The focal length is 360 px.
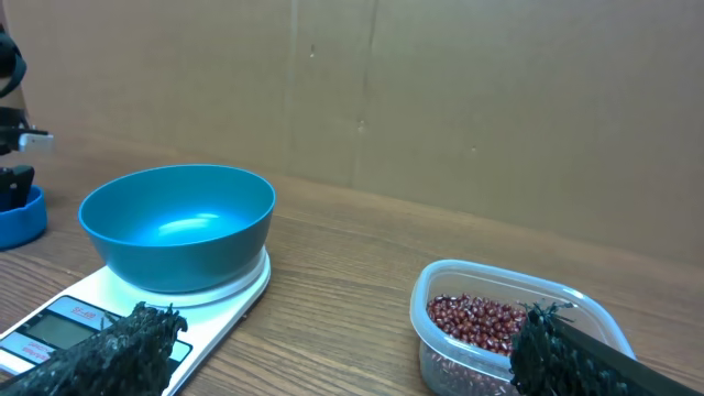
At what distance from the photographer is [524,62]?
509 millimetres

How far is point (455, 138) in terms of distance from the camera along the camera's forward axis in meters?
0.57

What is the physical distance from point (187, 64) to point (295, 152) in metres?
0.27

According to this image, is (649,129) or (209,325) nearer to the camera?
(209,325)

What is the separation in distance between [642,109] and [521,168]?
0.17 metres

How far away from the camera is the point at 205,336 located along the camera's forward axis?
0.29 metres

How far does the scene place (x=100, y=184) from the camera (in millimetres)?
565

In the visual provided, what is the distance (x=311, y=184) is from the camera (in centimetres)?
65.5

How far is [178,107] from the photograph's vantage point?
710 millimetres

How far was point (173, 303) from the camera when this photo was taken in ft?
1.00

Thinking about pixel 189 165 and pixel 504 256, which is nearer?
pixel 189 165

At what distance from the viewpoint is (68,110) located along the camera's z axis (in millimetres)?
802

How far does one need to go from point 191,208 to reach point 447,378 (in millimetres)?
313

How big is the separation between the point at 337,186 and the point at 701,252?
56.7 cm

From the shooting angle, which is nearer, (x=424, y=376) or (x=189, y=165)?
(x=424, y=376)

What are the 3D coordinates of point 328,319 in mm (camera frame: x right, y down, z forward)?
(-20, 122, 353)

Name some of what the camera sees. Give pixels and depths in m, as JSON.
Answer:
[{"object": "bowl", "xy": [176, 224], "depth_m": 0.392}, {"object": "tub", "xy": [506, 319], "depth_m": 0.305}, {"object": "brown cardboard wall", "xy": [441, 99], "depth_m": 0.560}]

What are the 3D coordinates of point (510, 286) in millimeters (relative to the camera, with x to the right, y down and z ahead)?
(149, 83, 327)
